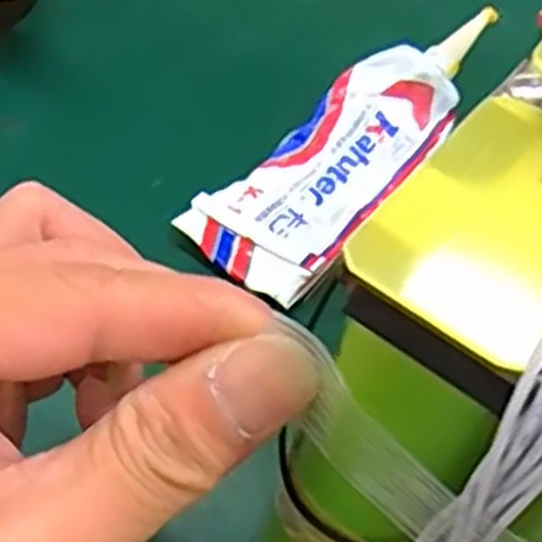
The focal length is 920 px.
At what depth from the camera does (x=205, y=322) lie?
0.527 feet

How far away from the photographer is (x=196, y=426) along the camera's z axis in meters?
0.156

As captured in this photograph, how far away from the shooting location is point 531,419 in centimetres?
12.3

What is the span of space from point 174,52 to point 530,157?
0.814ft

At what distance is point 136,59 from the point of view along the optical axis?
37.0 centimetres

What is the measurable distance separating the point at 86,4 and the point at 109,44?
0.020 m

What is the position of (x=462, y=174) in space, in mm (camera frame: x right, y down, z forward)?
(27, -14, 142)

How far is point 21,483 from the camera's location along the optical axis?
14.9 centimetres

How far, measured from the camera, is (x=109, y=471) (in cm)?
15.1

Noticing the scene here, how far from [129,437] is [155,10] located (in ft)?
0.841

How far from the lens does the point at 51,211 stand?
195 millimetres

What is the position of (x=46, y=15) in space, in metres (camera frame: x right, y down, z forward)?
(-0.094, -0.106, 0.377)

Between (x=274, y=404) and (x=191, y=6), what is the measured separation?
0.255m

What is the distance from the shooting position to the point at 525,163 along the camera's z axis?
0.479 ft

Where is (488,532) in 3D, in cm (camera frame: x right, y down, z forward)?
(3.2, 4.0, 14.3)

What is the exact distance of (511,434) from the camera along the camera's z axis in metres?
0.126
